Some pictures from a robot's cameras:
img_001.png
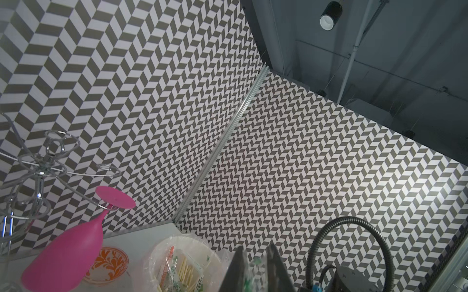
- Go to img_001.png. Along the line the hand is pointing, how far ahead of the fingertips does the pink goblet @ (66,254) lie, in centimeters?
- 13.0 cm ahead.
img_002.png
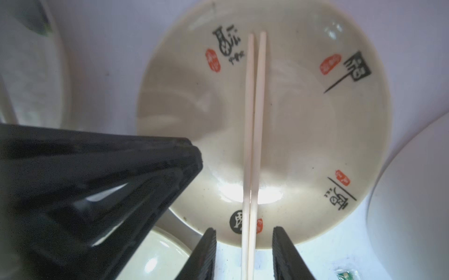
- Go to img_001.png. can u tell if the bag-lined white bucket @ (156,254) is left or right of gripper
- I'm going with left.
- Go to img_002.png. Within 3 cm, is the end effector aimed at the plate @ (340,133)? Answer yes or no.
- No.
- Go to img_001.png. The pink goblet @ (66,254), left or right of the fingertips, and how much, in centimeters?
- Best guess: 33.6 cm to the left.
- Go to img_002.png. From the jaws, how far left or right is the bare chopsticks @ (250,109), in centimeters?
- That's 0.8 cm to the right.
